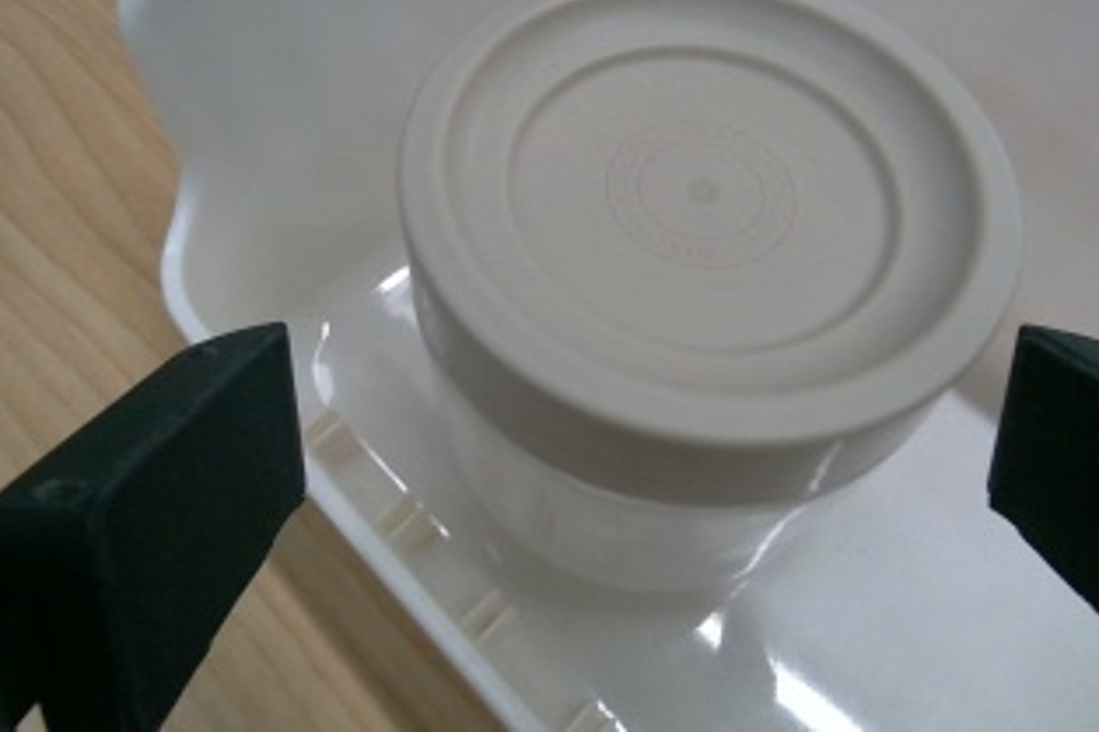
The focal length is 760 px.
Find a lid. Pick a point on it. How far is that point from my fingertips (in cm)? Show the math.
Where the fingertips would meet: pixel (636, 355), depth ≈ 11.2 cm
Lid: pixel (715, 218), depth ≈ 10.0 cm
Forward = object depth − fingertip depth = 10.0 − 11.2 = -1.2 cm
Right of the fingertips ≈ 0.9 cm
Down from the fingertips ≈ -1.9 cm
Total distance = √(forward² + right² + down²) = √((-1.2)² + 0.9² + (-1.9)²) = 2.4 cm
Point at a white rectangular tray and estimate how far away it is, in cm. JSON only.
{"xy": [908, 628], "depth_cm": 15.2}
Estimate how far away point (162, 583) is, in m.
0.06
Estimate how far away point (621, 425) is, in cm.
7.9
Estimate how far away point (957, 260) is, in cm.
9.2
